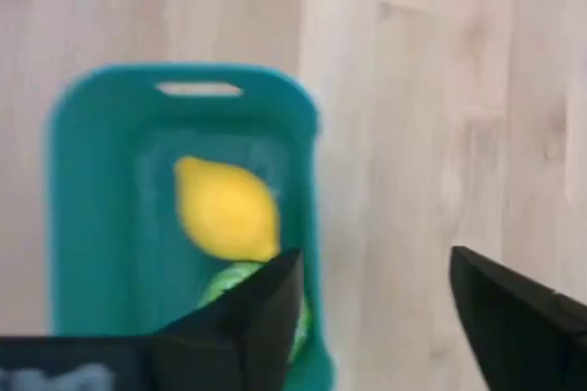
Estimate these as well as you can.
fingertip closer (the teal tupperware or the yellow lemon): the yellow lemon
